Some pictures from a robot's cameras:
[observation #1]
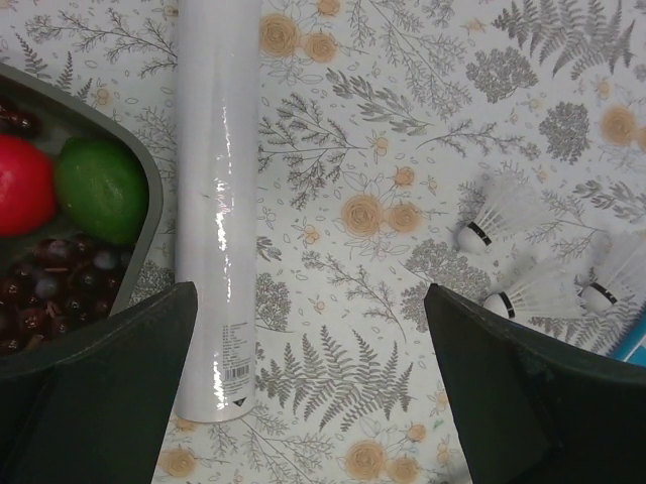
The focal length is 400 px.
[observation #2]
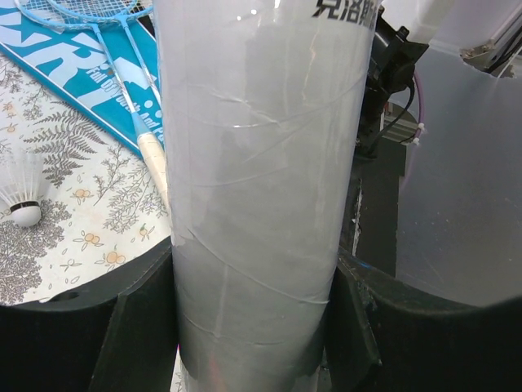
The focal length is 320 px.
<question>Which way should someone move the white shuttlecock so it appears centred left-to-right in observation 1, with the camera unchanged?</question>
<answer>left</answer>
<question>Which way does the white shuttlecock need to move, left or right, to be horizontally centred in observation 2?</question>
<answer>right</answer>
